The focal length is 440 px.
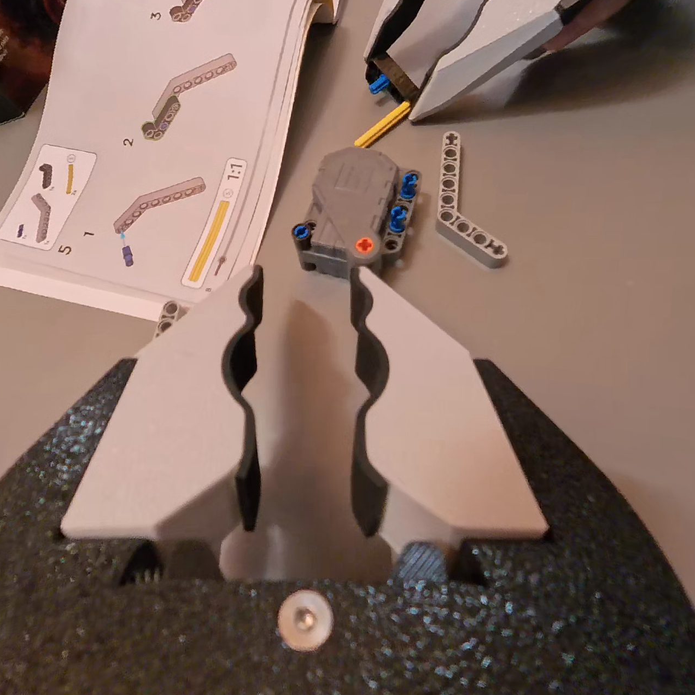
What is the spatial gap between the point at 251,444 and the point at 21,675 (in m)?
0.040

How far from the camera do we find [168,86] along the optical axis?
0.192m

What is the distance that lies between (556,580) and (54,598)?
0.064m

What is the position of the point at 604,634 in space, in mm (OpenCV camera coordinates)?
(30, 34, 58)

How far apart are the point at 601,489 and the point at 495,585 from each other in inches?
1.02

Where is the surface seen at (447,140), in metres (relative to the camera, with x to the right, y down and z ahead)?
(0.041, -0.090, 0.188)

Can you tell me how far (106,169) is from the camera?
0.643ft

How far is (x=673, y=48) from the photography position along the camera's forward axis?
207mm

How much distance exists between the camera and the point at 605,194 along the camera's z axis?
184mm

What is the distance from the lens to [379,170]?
16.5cm

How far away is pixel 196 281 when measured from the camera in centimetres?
17.9

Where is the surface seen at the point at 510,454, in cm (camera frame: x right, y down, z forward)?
(2.7, 1.7, 7.9)

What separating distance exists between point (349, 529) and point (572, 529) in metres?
0.092

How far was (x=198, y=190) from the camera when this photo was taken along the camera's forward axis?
19.0 centimetres

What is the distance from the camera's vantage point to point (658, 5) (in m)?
0.216

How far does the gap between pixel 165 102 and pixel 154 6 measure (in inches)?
1.88

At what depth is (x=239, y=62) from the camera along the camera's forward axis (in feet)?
0.612
